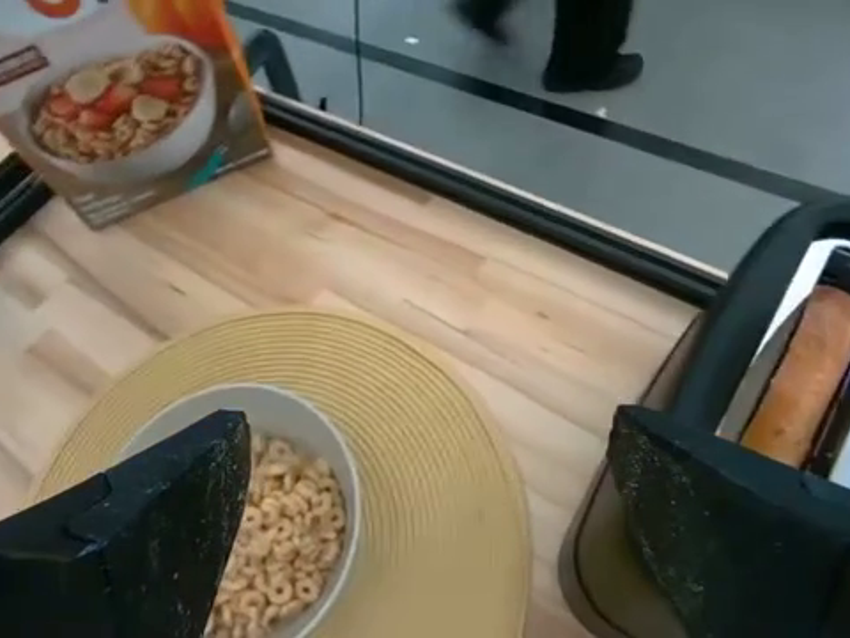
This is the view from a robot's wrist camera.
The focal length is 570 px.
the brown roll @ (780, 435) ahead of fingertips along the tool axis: 9.5 centimetres
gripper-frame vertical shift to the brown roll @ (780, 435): down by 6.2 centimetres
